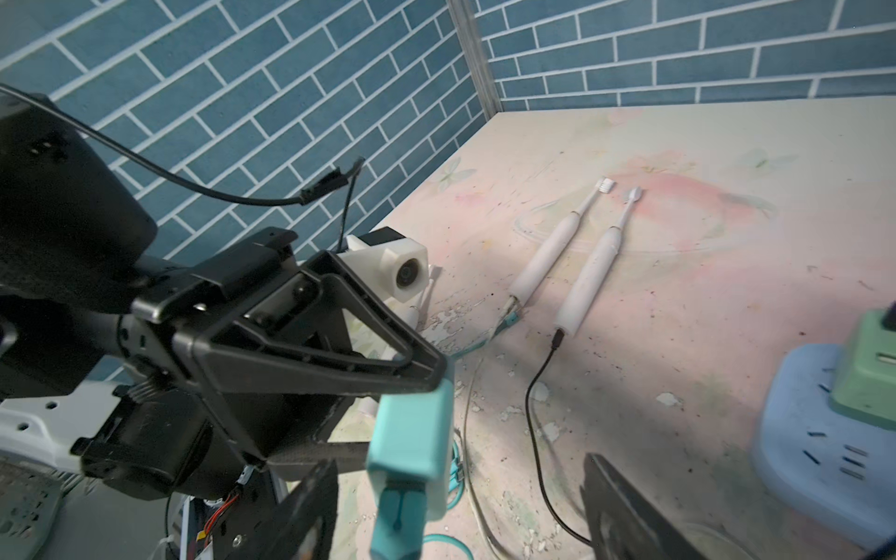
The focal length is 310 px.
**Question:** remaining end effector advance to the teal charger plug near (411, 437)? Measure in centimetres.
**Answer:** 1.4 cm

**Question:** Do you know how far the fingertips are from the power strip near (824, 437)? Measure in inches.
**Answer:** 9.0 in

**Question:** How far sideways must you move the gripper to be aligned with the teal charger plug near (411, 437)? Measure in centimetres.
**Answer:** 1.5 cm left

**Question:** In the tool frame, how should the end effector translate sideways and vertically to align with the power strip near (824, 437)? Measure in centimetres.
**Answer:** 21.1 cm right, 6.1 cm down

